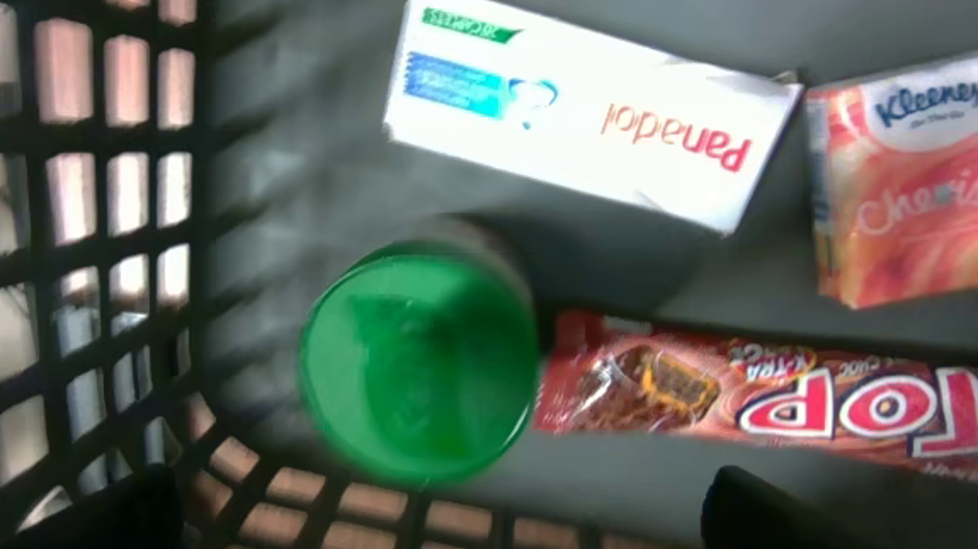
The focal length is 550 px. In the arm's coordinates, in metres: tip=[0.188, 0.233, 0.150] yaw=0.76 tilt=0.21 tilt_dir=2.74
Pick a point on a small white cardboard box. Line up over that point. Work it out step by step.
Small white cardboard box: at (529, 96)
Going straight down, the gripper lands at: (450, 387)
Gap right in the picture ≈ 0.021 m
Gap up in the picture ≈ 0.077 m
Picture right, in the arm's axes = (cos(yaw), sin(yaw)) = (cos(0.76), sin(0.76)) = (0.725, 0.689)
Picture up, in the arm's axes = (-sin(yaw), cos(yaw)) = (-0.689, 0.725)
Move = gap right · picture right + gap up · picture up = 0.021 · (0.725, 0.689) + 0.077 · (-0.689, 0.725) = (-0.038, 0.070) m
Goal = tip + move = (0.188, 0.233) + (-0.038, 0.070) = (0.150, 0.303) m
Length of the move = √((-0.038)² + 0.070²) = 0.080 m
Lined up already (within 0.02 m)? 0.080 ≥ 0.02, so no
